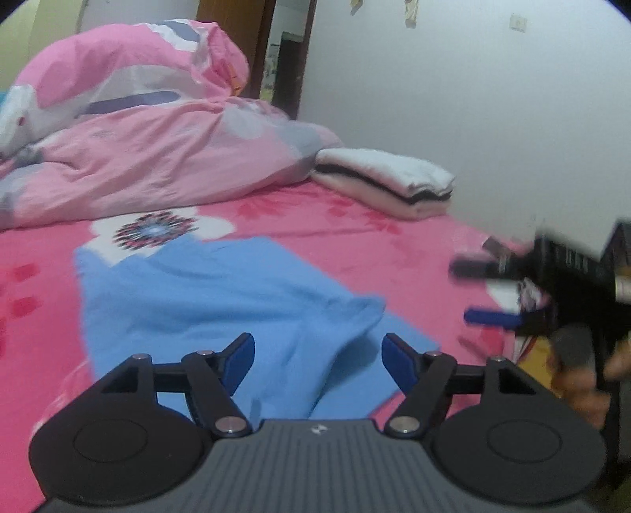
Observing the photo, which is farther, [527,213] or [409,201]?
[527,213]

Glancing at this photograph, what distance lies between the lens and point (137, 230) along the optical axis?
39.8cm

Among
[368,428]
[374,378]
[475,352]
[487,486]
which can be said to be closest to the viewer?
[487,486]

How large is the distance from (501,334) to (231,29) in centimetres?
289.5

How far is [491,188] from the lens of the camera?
117.4 centimetres

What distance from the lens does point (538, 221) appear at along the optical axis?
1.04 metres

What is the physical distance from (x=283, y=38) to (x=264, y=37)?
38.4 cm

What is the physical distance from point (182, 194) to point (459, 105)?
1.33 meters

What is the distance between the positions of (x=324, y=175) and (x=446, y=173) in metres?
0.30

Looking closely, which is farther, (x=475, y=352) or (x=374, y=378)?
(x=475, y=352)

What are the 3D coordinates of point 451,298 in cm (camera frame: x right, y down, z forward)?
(17.1, 3.8, 34.6)

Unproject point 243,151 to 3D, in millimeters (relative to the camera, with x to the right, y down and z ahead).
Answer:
(-153, -243, 564)

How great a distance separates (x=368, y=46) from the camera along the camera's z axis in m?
1.39

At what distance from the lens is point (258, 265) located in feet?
1.09

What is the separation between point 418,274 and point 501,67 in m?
1.28

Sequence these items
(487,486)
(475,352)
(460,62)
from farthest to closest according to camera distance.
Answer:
(460,62), (475,352), (487,486)

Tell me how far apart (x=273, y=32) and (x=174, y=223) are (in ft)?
9.71

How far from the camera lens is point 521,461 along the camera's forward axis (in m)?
0.04

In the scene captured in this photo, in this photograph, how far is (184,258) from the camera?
326mm

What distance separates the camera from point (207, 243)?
365 millimetres

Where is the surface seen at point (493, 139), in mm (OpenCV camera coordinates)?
(816, -599, 1089)

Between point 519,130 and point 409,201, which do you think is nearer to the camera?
point 409,201

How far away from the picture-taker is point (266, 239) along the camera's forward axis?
0.40 m
